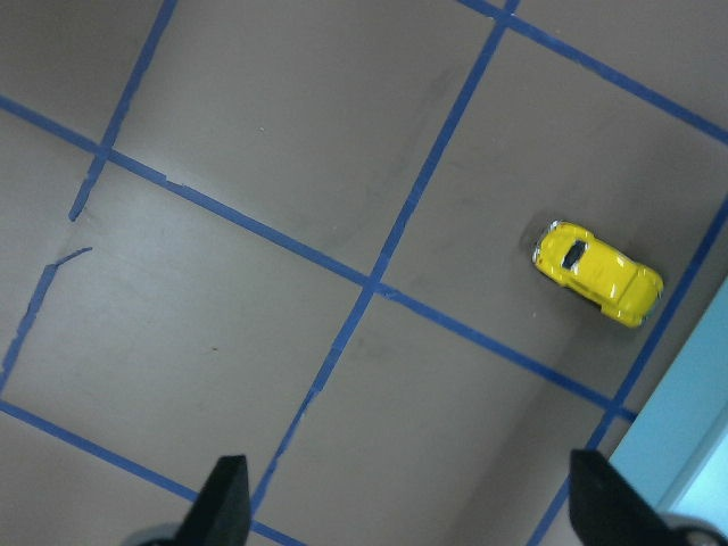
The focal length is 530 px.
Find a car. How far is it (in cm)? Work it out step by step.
Position in the image: (580, 262)
Endpoints: (539, 237), (653, 307)
Size in pixels = √((653 − 539)² + (307 − 237)²) = 134 px
Real size ≈ 10.5 cm
Distance = focal length × real size / size in pixels = 530 × 10.5 / 134 = 41.5 cm
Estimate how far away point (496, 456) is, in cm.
46.7
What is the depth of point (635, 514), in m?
0.11
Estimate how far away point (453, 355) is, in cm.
45.7
